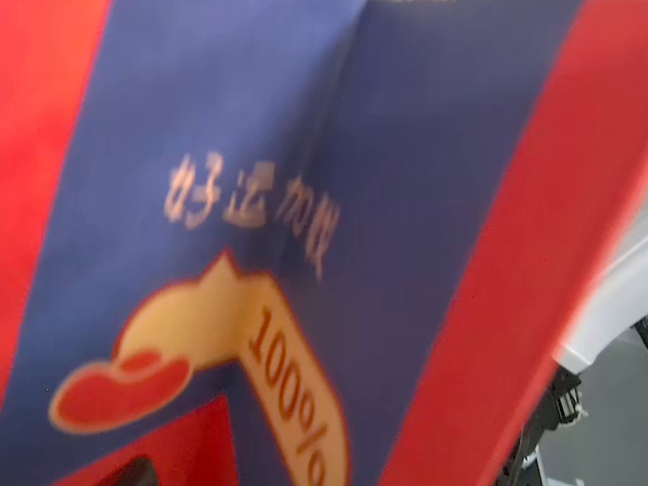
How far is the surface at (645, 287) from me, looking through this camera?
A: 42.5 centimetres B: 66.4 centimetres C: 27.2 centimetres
A

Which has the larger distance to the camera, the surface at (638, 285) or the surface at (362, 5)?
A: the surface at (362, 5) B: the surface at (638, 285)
B

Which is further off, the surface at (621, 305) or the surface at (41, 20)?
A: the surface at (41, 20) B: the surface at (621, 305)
B

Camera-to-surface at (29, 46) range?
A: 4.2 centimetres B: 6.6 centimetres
A

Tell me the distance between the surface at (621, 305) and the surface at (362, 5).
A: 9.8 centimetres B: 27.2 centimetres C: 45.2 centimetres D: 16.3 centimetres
C

